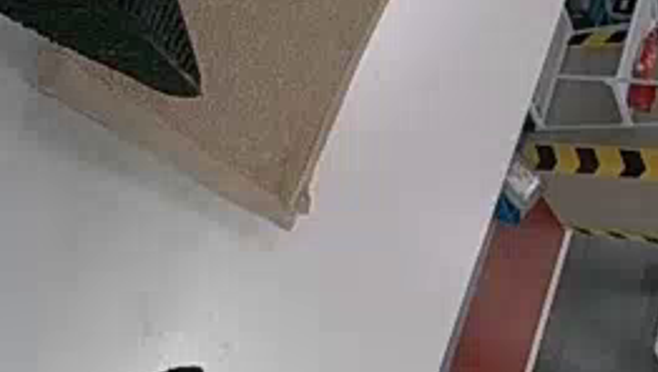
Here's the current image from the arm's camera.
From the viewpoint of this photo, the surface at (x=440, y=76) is 476mm away.
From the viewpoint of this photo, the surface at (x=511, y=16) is 561mm away.
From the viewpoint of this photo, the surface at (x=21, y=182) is 252mm away.
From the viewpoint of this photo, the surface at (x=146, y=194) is 291mm away.
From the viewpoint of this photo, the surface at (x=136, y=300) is 290mm away.
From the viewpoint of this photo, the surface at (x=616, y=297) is 4064mm away.
